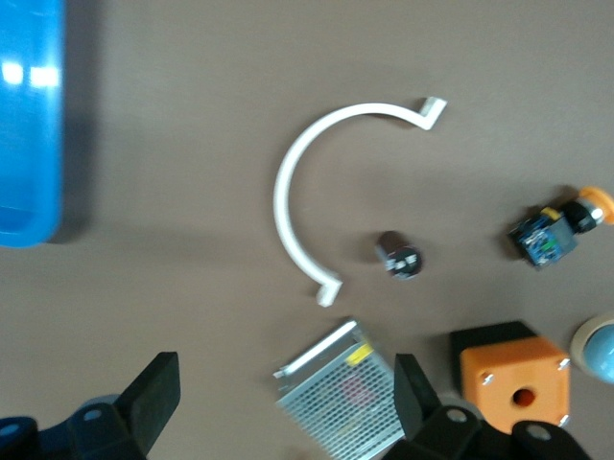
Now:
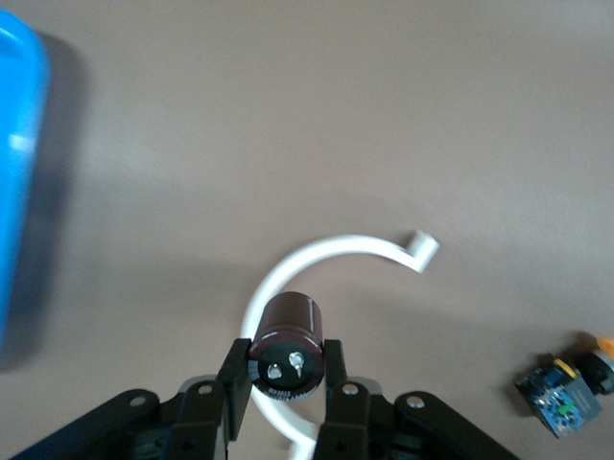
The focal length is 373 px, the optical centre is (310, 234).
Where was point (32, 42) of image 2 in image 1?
out of view
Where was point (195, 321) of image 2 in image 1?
[229, 188]
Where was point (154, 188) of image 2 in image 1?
[182, 63]
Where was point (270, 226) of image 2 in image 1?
[292, 97]
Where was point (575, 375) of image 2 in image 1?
[558, 217]
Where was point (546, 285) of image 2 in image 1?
[540, 144]
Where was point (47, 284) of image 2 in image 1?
[92, 160]
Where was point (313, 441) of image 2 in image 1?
[337, 283]
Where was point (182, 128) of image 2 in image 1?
[203, 0]
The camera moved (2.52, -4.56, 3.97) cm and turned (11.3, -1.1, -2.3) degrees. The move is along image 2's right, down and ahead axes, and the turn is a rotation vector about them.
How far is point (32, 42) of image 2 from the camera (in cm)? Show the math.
In image 1: out of view, so can't triangulate
Depth by eye: about 24.4 cm
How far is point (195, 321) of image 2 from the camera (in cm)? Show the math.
In image 1: (229, 188)
Lens distortion: small
With the camera's turn undone = (229, 188) rotated by (-11.3, 1.1, 2.3) degrees = (237, 259)
Shift in y = 259 - 321 = -62 px
Pixels from centre = 259 - 234 = 25 px
Depth = (focal length * move down - pixels from centre * move ahead) / shift = (373 * (-4.56) - 25 * 3.97) / (-62) = (-1700.88 - 99.25) / (-62) = -1800.13 / (-62) = 29.0 cm
